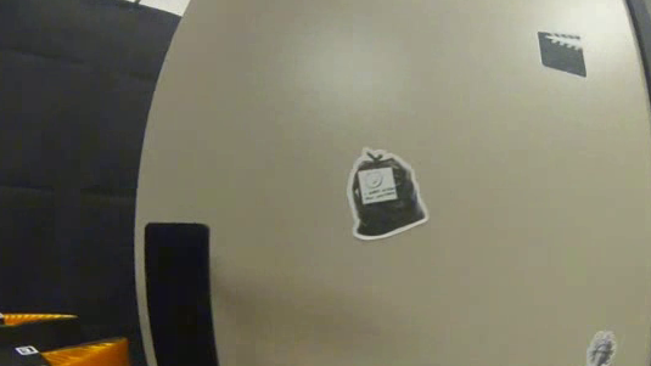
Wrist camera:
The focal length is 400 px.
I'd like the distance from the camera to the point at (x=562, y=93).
About 215 mm

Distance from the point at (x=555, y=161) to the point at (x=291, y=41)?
About 169 mm

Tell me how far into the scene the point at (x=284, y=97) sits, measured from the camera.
About 182 mm

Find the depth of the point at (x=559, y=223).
About 196 mm

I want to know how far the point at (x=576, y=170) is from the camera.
About 205 mm

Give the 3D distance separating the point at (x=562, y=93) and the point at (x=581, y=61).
About 44 mm

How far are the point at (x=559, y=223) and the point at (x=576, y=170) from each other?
About 42 mm

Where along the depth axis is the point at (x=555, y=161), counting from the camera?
About 204 mm

